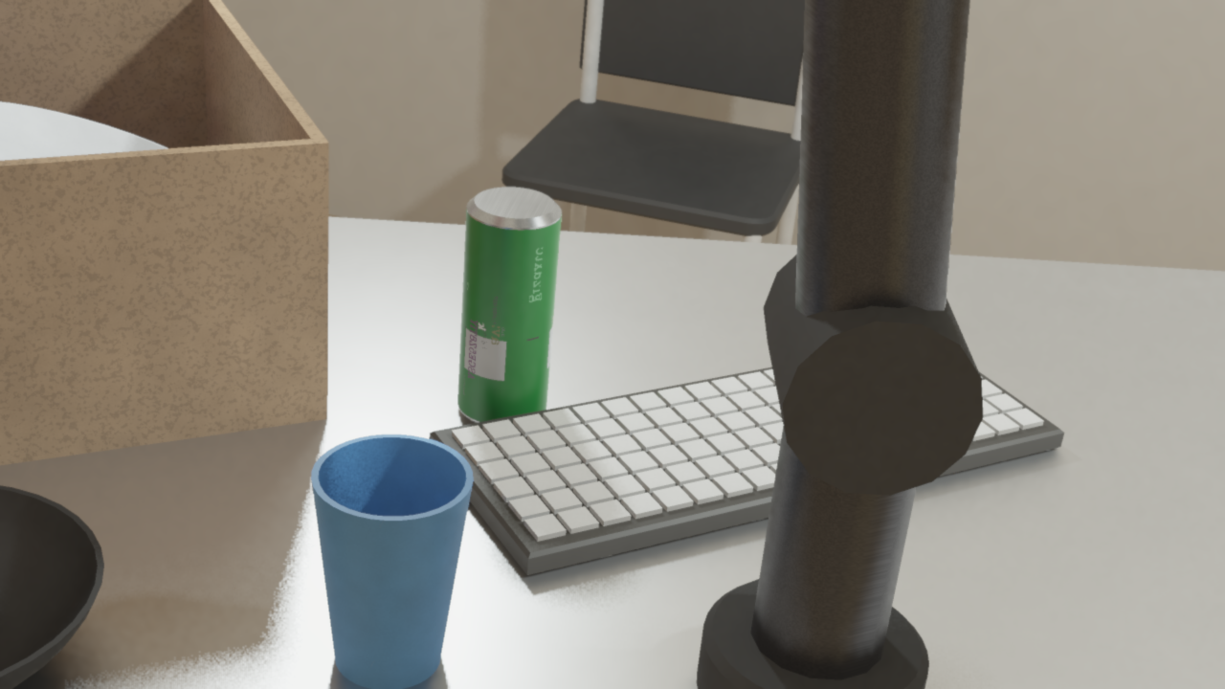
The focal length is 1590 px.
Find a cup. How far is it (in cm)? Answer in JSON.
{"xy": [389, 556], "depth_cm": 67.2}
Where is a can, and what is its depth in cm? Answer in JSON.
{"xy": [507, 302], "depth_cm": 88.3}
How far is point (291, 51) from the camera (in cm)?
326.2
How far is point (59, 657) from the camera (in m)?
0.716
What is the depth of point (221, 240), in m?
0.842
